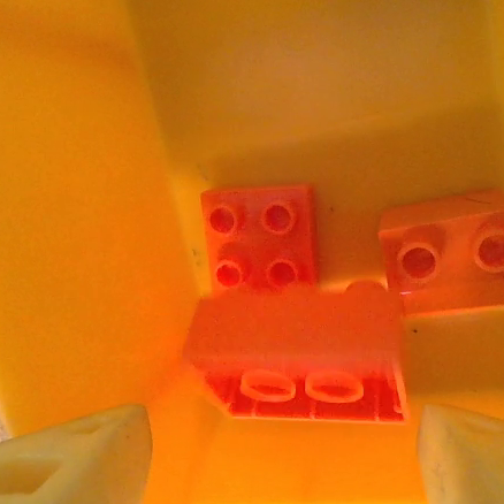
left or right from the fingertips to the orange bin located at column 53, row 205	left
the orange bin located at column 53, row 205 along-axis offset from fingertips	2.2 cm
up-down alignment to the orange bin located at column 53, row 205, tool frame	4.1 cm up
